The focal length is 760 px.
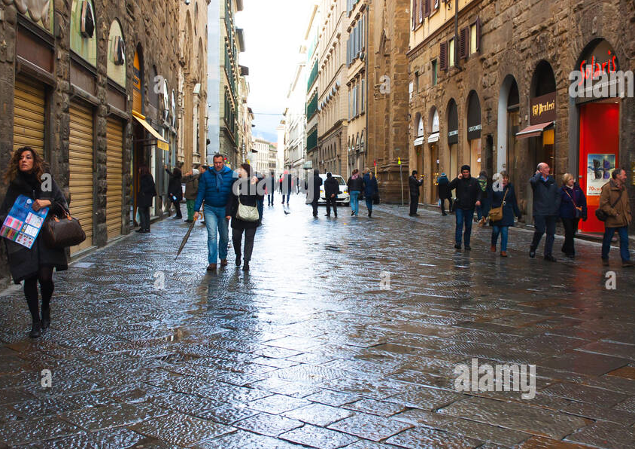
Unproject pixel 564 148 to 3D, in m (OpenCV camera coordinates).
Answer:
(5.41, -1.66, 16.94)

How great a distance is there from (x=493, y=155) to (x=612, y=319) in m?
15.7

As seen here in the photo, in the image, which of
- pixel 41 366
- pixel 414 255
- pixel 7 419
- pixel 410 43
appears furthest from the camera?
pixel 410 43

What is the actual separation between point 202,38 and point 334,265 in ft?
112

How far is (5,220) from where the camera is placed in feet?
18.6

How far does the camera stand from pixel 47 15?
9.86 metres

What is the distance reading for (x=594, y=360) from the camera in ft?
17.7

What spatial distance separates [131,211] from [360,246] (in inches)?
250

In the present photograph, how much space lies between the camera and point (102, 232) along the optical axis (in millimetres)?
13638

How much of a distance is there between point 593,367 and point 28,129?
7486mm

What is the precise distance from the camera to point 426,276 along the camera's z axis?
991 cm

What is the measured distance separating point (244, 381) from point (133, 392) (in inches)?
27.2

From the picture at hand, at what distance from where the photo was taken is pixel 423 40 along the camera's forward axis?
31.1 m

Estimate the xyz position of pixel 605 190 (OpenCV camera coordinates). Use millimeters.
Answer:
(4282, -501, 11558)

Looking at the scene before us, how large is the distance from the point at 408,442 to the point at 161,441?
1.17 metres

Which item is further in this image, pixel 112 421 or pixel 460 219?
pixel 460 219

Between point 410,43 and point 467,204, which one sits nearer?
point 467,204

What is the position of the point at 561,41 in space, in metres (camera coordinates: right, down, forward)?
(5.38, -4.03, 17.03)

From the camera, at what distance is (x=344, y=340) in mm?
5909

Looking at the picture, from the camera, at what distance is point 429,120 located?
3061 centimetres

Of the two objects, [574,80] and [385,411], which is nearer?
[385,411]

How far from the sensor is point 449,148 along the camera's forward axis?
27.9 metres

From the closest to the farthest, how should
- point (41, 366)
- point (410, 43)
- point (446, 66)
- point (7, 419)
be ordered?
1. point (7, 419)
2. point (41, 366)
3. point (446, 66)
4. point (410, 43)
